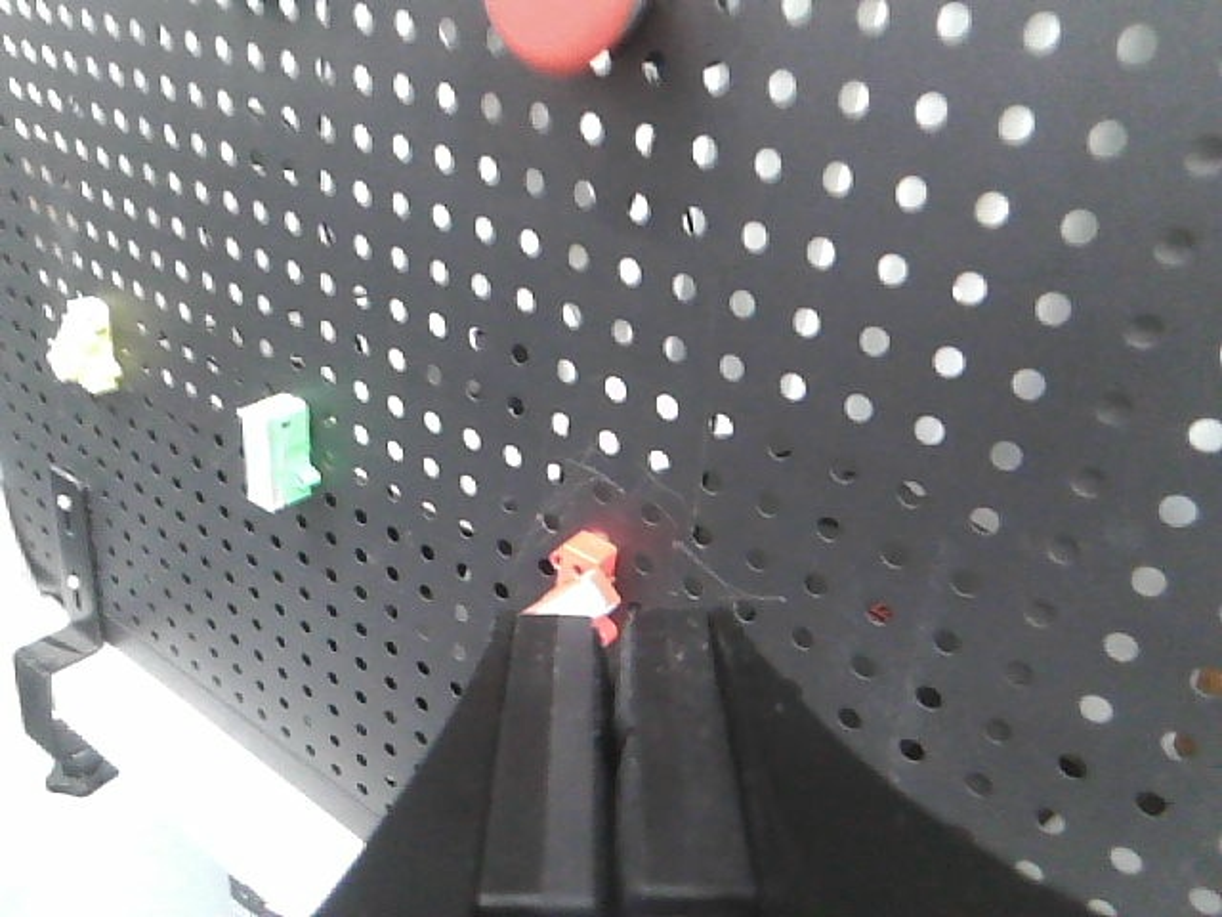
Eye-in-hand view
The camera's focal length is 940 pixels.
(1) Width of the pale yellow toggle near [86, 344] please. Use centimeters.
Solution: Approximately 2.7 centimeters.
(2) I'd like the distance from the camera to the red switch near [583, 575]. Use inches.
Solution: 10.0 inches, roughly.
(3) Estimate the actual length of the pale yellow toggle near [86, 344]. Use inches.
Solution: It's about 1.5 inches long.
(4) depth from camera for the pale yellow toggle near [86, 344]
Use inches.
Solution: The camera is 14.9 inches from the pale yellow toggle near [86, 344].
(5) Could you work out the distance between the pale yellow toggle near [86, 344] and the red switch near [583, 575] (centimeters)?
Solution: The distance is about 24.7 centimeters.
